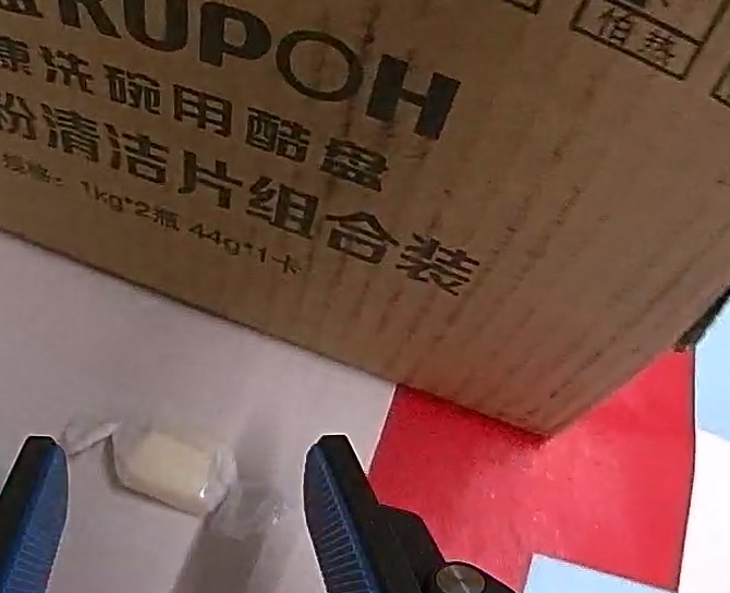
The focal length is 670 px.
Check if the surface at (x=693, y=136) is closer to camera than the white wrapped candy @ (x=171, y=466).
yes
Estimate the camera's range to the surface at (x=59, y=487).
It's about 0.104 m away.
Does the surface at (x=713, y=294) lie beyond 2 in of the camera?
yes
